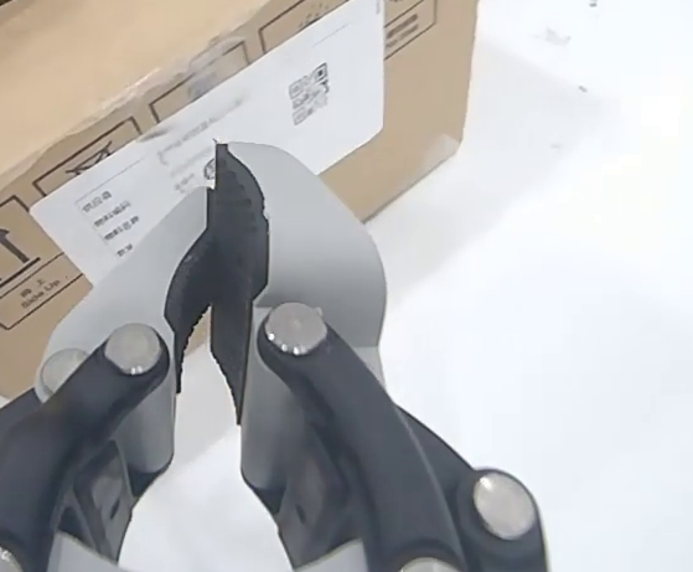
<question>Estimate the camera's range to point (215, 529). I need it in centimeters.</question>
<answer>25.7</answer>
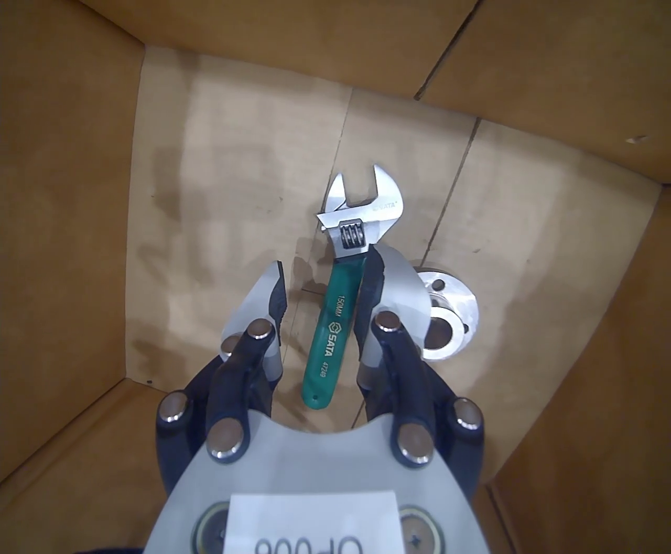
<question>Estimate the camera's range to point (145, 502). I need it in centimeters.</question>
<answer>12.4</answer>
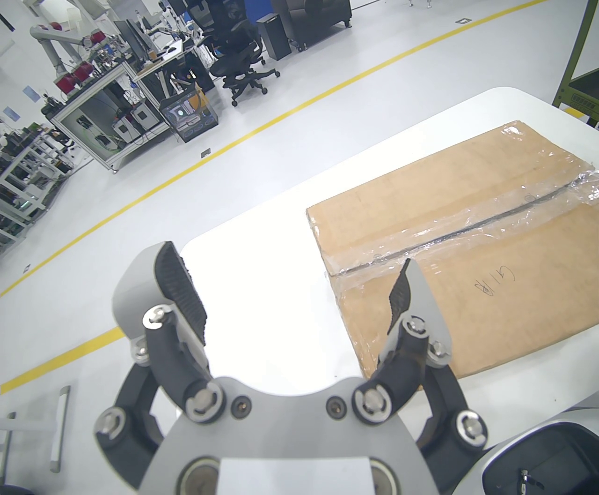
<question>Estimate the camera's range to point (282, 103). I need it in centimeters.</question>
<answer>222.6</answer>
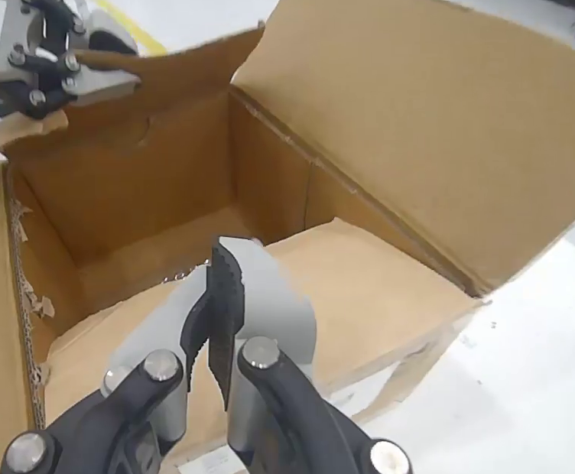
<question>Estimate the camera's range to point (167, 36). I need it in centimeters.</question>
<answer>260.1</answer>
